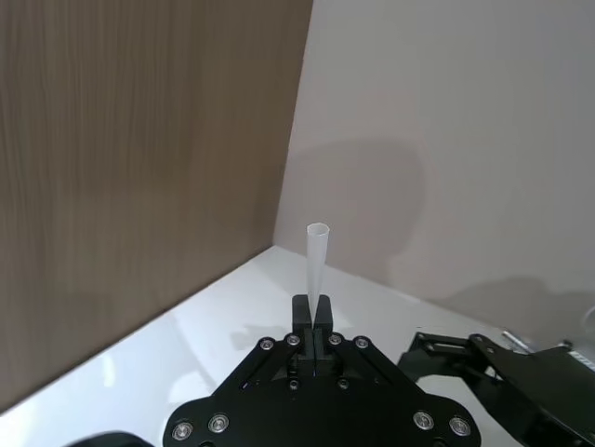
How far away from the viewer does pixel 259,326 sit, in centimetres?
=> 54 cm
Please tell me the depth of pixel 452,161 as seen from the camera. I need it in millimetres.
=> 604 mm
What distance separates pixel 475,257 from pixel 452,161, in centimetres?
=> 17 cm
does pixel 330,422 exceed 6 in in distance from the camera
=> no
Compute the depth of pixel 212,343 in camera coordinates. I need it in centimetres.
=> 48 cm
